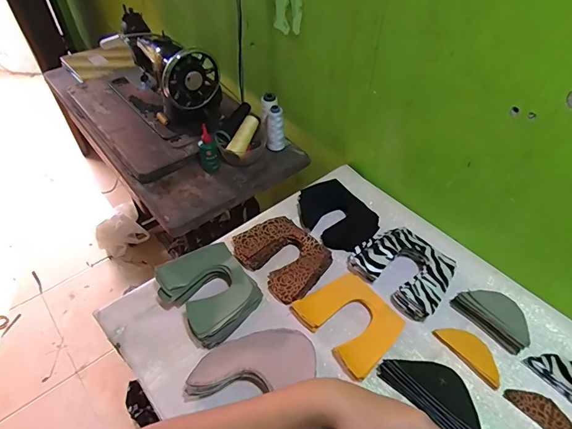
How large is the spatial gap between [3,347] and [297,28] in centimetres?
154.0

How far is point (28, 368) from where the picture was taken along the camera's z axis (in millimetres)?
1378

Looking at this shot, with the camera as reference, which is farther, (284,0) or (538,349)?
(284,0)

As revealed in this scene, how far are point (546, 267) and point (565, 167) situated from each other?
0.19 metres

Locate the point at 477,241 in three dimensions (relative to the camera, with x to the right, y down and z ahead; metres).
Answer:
(0.370, 0.052, 0.745)

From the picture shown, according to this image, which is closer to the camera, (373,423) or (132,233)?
(373,423)

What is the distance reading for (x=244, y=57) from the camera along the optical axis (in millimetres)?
1055

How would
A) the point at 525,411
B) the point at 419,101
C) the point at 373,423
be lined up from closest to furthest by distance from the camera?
the point at 373,423, the point at 525,411, the point at 419,101

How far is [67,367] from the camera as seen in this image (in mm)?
1378

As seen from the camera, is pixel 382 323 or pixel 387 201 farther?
pixel 387 201

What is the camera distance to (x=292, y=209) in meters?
0.82

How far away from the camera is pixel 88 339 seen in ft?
4.69

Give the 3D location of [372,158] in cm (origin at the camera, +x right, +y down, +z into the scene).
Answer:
(19.8, -12.9, 88.5)

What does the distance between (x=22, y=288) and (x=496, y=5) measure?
1.84m

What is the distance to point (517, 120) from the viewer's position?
1.895ft

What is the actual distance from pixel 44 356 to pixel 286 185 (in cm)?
109.2

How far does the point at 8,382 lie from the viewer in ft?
4.41

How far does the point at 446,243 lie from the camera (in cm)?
78.5

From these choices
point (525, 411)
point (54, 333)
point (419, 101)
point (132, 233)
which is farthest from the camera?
point (132, 233)

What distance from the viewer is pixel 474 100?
0.62 m

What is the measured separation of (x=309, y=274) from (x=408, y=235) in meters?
0.20

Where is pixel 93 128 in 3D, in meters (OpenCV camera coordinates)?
(-0.523, -0.235, 1.047)

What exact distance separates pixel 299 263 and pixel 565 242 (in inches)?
17.03
